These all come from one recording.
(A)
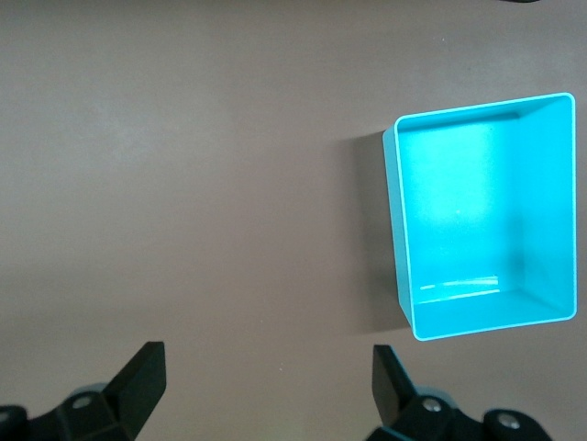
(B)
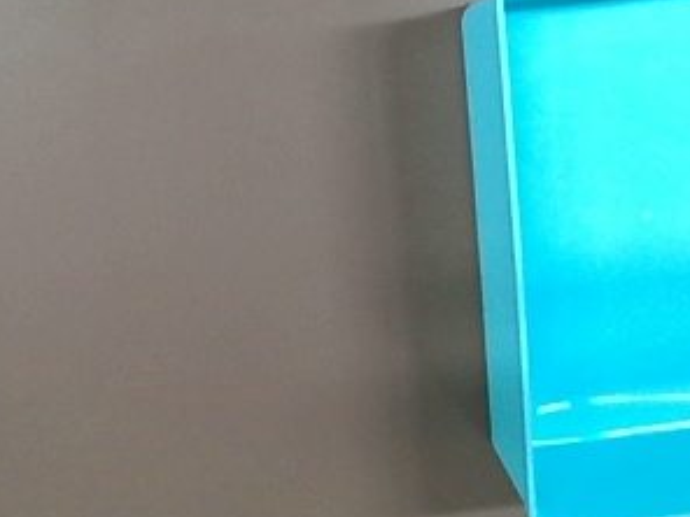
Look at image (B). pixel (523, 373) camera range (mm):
539
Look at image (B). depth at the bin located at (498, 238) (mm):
573
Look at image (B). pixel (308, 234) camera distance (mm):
611
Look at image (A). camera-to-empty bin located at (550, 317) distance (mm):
524
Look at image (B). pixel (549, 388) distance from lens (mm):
655
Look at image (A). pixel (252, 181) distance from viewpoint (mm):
593
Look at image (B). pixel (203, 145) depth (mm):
589
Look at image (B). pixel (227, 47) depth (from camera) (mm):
580
